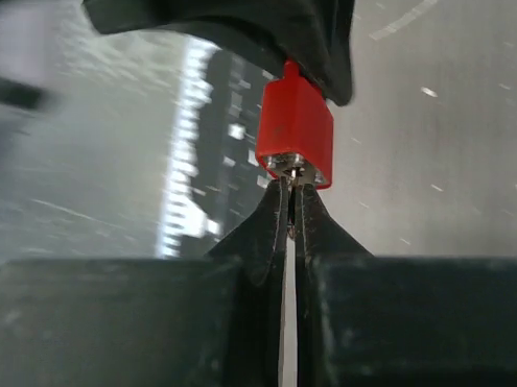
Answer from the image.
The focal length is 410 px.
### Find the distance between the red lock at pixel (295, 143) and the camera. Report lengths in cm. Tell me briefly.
Estimated at 13.2 cm.

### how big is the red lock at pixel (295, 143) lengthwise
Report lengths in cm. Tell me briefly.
Looks like 4.2 cm.

